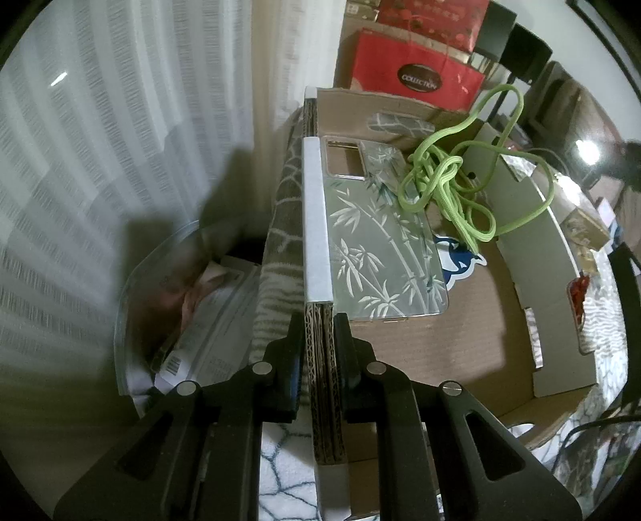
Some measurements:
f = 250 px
measured distance point 493,371 to point 192,342 (inches): 16.5
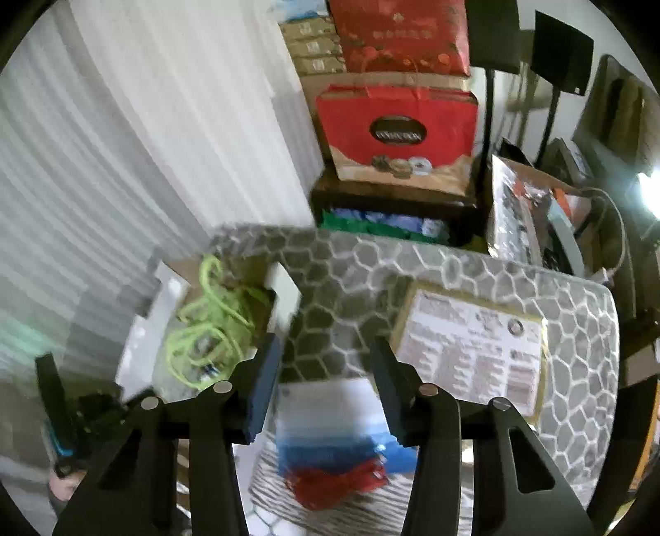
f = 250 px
measured distance point 142,297 to point 351,315 (inches): 18.3
